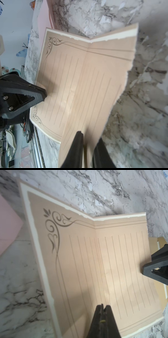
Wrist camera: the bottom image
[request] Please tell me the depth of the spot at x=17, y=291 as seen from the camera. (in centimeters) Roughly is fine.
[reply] 9 cm
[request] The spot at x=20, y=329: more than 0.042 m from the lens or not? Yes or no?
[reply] yes
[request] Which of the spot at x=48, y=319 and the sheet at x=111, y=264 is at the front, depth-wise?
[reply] the spot at x=48, y=319
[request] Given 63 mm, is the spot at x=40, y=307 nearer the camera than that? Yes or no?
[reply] no
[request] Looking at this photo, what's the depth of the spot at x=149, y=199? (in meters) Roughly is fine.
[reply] 0.29 m
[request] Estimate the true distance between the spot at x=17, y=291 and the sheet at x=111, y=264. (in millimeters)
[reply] 108 mm
